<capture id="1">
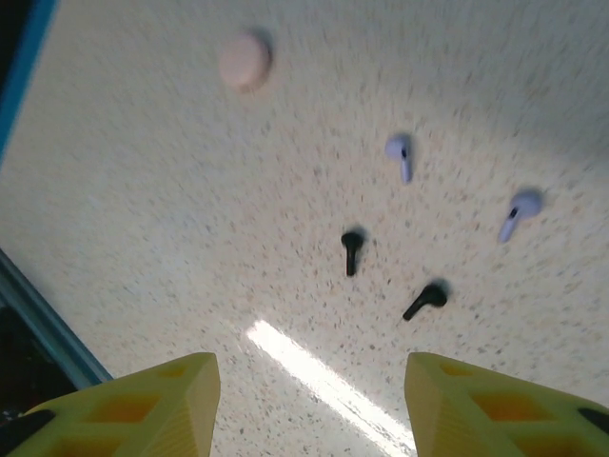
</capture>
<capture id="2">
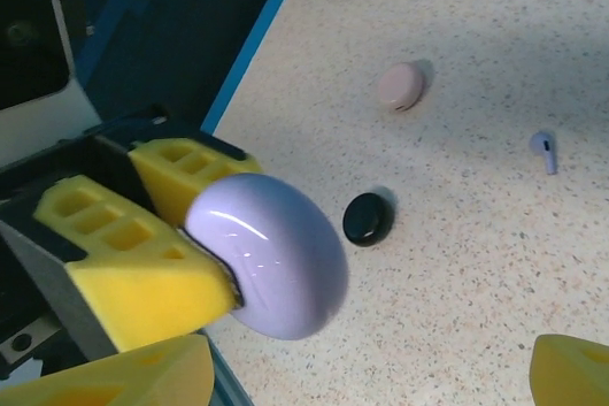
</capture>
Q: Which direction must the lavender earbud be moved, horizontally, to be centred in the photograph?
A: Left
